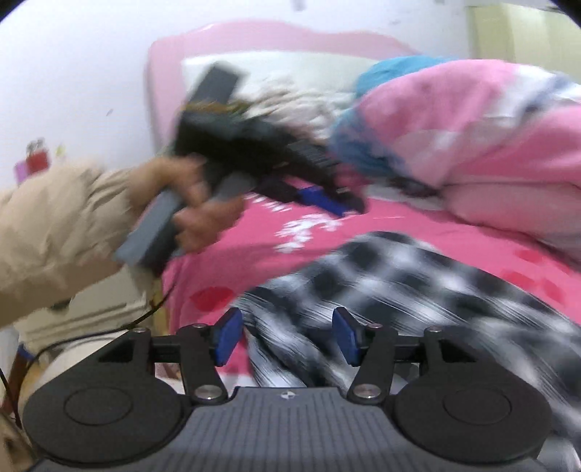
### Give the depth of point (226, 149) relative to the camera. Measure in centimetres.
19

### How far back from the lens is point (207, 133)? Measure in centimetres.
18

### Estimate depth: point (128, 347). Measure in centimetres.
8

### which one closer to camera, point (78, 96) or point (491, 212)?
point (491, 212)

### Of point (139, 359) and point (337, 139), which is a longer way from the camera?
point (337, 139)

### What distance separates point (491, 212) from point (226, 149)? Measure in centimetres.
41

